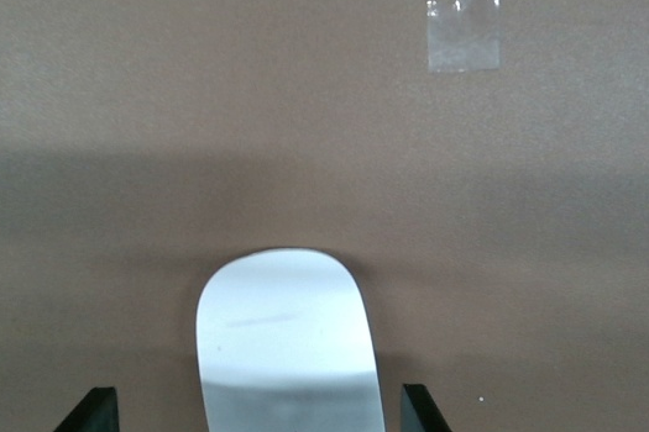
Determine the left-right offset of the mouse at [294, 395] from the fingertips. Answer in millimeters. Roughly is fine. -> 11 to the right
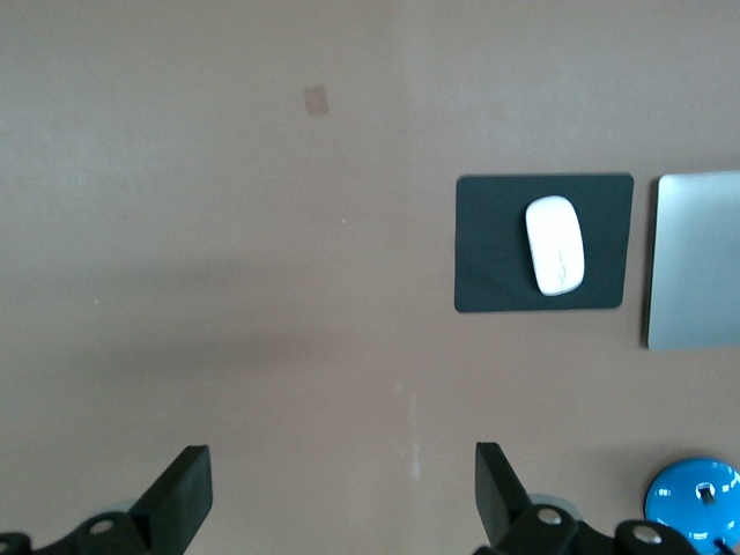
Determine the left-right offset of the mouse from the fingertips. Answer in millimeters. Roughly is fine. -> 220 to the right
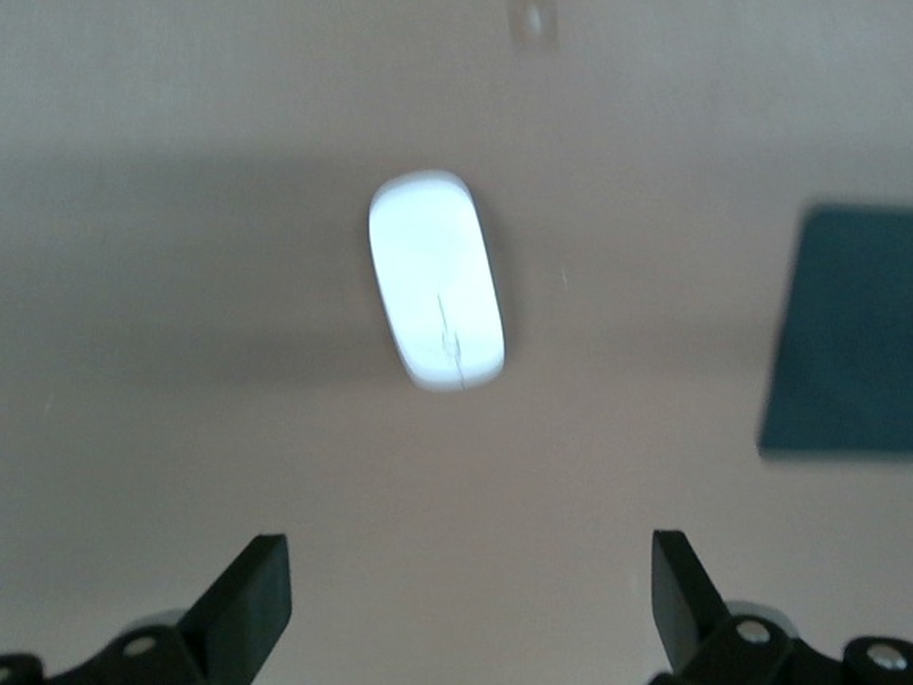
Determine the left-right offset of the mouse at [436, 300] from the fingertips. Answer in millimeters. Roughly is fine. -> 31 to the left
